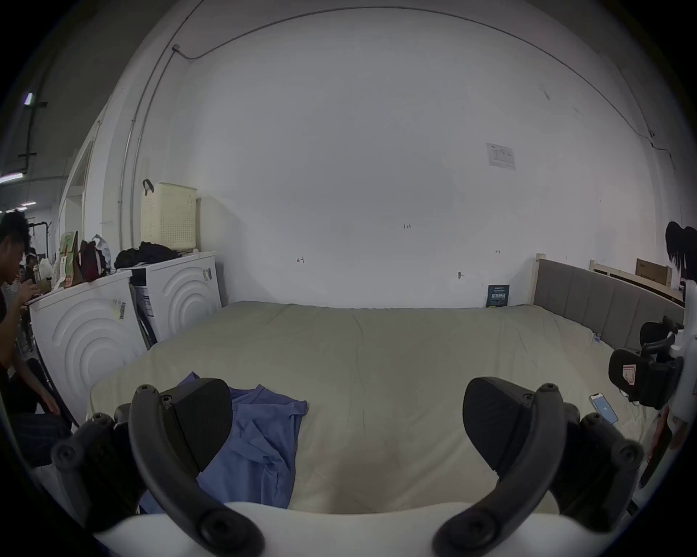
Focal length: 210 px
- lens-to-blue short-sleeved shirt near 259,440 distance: 31.3 centimeters.
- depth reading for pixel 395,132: 102.0 centimeters.
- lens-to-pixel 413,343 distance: 74.2 centimeters.
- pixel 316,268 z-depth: 126.2 centimeters.
